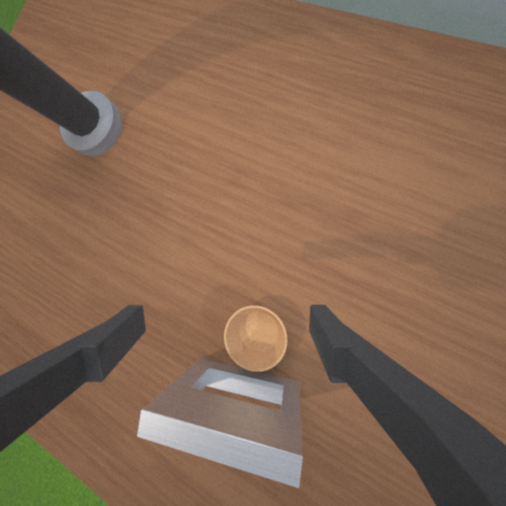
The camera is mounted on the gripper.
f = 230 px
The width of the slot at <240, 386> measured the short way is 4.6 centimetres.
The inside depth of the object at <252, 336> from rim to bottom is 2.7 centimetres.
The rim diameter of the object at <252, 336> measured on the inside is 6.4 centimetres.
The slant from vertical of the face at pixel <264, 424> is 0 deg.
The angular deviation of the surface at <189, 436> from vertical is 90 deg.
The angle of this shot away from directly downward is 12 deg.
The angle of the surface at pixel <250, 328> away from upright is 90 deg.
